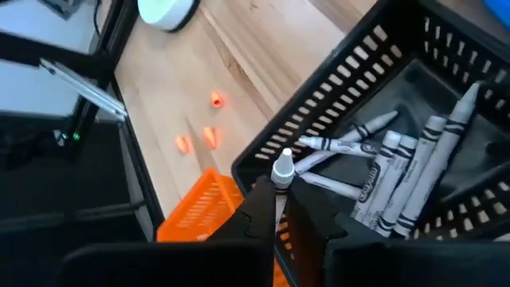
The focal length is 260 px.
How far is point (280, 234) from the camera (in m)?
0.180
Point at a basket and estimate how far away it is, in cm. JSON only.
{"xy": [209, 203], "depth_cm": 24.4}
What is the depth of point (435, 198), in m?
0.155
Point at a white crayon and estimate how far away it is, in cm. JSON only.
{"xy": [434, 126], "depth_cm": 14.2}
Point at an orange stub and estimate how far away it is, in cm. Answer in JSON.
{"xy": [209, 132], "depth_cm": 29.3}
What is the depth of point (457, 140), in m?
0.139
